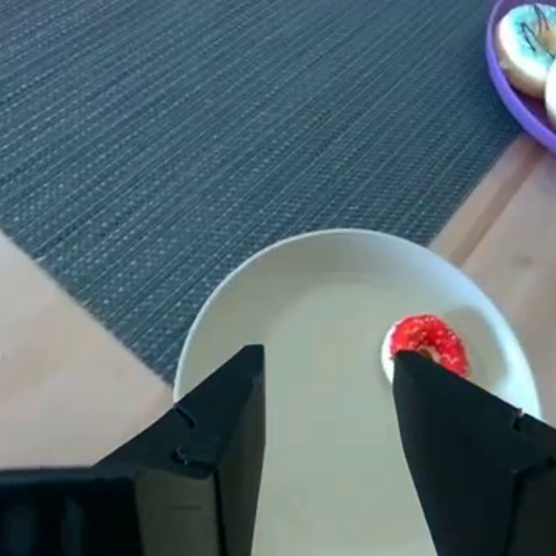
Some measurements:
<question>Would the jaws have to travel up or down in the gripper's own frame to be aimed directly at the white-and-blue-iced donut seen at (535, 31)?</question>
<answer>up</answer>
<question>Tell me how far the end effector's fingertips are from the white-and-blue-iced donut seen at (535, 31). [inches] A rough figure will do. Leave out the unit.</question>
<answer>16</answer>
